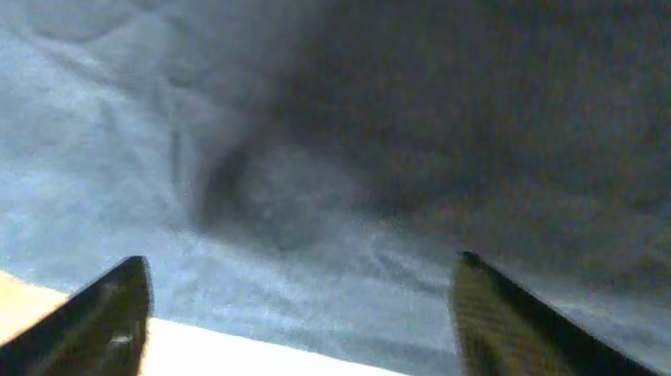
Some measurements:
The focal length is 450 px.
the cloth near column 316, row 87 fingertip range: 5.8 cm.
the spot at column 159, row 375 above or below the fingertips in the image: Below.
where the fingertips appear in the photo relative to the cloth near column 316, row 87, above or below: Below.
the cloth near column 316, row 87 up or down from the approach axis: Up.
